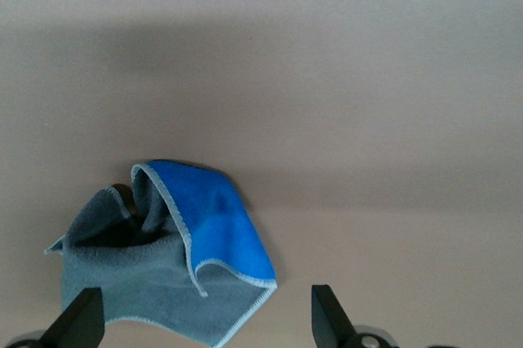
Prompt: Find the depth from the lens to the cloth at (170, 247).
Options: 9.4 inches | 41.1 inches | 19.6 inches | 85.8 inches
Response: 9.4 inches

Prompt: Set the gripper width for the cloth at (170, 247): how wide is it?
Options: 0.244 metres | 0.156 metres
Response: 0.156 metres

